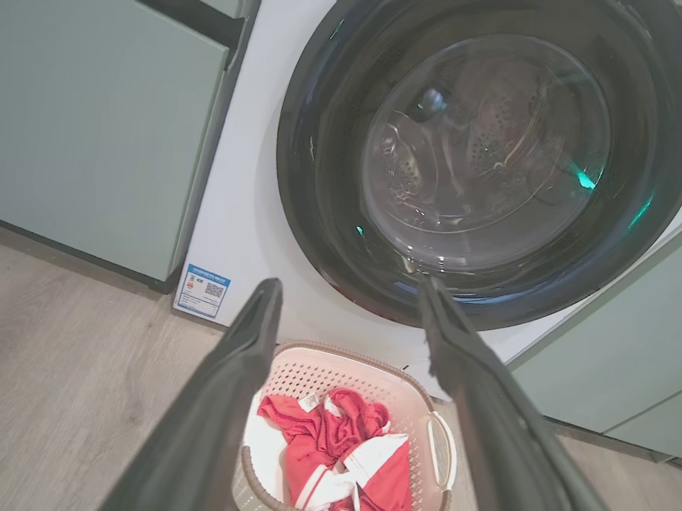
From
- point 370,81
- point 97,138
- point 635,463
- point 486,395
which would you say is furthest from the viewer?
point 635,463

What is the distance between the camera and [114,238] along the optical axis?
551mm

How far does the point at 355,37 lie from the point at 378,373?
0.494 meters

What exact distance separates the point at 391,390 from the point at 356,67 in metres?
0.505

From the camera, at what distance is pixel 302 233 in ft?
1.546

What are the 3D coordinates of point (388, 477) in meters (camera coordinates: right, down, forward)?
(0.070, 0.325, 0.513)

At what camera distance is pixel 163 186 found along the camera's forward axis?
483 millimetres

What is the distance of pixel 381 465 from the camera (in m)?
0.523

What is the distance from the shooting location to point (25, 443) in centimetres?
45.6

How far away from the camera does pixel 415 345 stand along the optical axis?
2.132ft

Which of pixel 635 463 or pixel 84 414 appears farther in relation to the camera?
pixel 635 463

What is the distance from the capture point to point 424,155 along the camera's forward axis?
447 mm

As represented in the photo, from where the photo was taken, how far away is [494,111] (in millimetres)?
402

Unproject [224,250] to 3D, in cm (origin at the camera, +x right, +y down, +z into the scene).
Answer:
(-17.8, -0.8, 54.5)

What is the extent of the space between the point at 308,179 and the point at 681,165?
0.434 meters

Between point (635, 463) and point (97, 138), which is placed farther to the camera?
point (635, 463)

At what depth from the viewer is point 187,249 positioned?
0.566 meters

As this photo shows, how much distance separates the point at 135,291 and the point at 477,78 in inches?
26.37

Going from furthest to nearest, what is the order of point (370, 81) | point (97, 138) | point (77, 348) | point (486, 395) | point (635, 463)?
1. point (635, 463)
2. point (77, 348)
3. point (97, 138)
4. point (370, 81)
5. point (486, 395)

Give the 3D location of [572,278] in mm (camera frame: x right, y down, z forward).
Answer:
(326, 33, 475)

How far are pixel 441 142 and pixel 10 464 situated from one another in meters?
0.670

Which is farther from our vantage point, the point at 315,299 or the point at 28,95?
the point at 315,299

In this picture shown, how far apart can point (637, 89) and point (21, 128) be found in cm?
72.7
